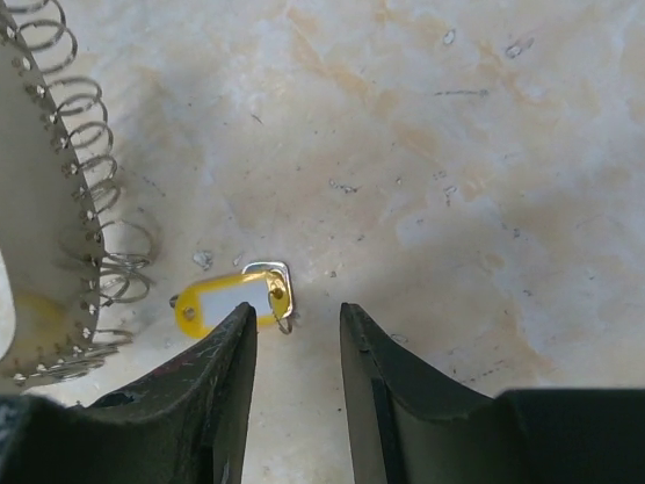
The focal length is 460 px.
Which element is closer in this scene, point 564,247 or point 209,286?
point 564,247

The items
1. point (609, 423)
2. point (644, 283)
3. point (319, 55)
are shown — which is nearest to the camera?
point (609, 423)

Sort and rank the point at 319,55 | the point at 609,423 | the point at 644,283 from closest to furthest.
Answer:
1. the point at 609,423
2. the point at 644,283
3. the point at 319,55

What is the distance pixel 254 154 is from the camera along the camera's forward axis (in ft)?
0.608

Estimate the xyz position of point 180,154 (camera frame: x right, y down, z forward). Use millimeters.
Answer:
(-60, -37, 191)

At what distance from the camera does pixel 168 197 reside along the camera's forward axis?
0.191 metres

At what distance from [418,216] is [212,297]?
88 millimetres

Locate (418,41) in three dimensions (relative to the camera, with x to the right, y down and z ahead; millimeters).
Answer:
(37, -77, 175)

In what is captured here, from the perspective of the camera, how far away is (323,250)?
0.179 m

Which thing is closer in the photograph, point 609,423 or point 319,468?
point 609,423

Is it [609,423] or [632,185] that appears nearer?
[609,423]

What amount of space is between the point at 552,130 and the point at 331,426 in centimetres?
13.9

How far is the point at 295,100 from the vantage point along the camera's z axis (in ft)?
0.600

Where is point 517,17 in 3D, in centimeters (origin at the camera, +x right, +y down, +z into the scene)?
(7.2, -8.3, 16.9)

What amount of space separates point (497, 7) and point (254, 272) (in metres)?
0.137

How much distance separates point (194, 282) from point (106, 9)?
0.128 meters

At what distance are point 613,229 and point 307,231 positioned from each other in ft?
0.362

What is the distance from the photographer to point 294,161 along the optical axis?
0.598ft

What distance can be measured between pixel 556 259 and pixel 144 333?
0.544 ft

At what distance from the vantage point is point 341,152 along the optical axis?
7.05 inches

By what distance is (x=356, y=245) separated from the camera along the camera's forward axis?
0.581 ft

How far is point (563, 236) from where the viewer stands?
0.541 feet

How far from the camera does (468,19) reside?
172mm
